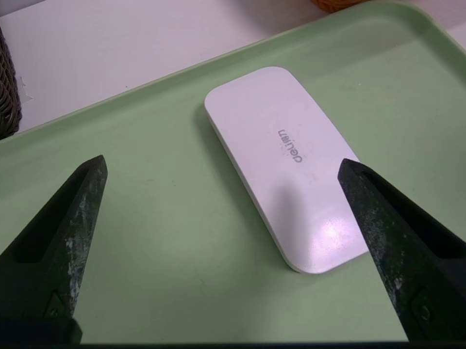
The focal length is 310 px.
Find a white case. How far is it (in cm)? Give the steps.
Position in the image: (284, 142)
Opposite edges: (248, 74), (348, 260)
Apparent size = sqrt((348 - 248)**2 + (260 - 74)**2) = 211 px
Physical size ~ 12.8 cm
Distance = focal length * physical size / apparent size = 310 * 12.8 / 211 = 18.8 cm
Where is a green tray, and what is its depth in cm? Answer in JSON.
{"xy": [189, 281], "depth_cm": 18.3}
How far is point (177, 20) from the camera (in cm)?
27.9
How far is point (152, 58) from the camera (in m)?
0.263
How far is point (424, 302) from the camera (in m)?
0.076
